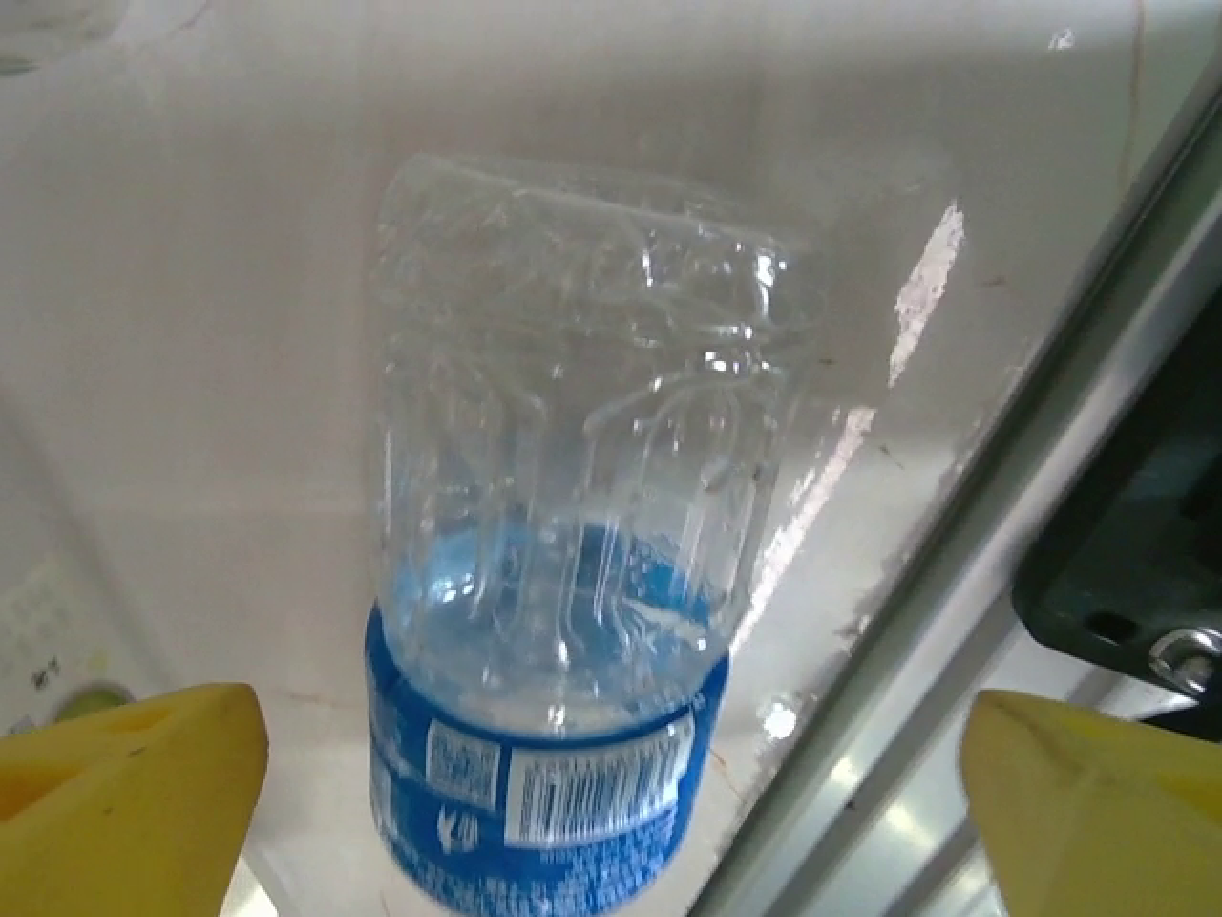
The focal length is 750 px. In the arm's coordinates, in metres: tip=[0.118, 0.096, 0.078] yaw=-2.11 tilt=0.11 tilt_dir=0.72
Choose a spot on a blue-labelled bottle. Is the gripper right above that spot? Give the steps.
Blue-labelled bottle: pixel (596, 333)
Where the gripper would land: (650, 483)
Error right in the image ~ -0.012 m
Error up in the image ~ 0.031 m
Image right, in the arm's axes = (cos(yaw), sin(yaw)) = (cos(-2.11), sin(-2.11)) = (-0.513, -0.858)
Image up, in the arm's axes = (-sin(yaw), cos(yaw)) = (0.858, -0.513)
Move = error right * image right + error up * image up = -0.012 * (-0.513, -0.858) + 0.031 * (0.858, -0.513) = (0.033, -0.006) m
Goal = tip + move = (0.118, 0.096) + (0.033, -0.006) = (0.151, 0.090) m
Distance to move = sqrt(0.033**2 + (-0.006)**2) = 0.034 m
Lined up (within 0.02 m)? 0.034 >= 0.02, so no
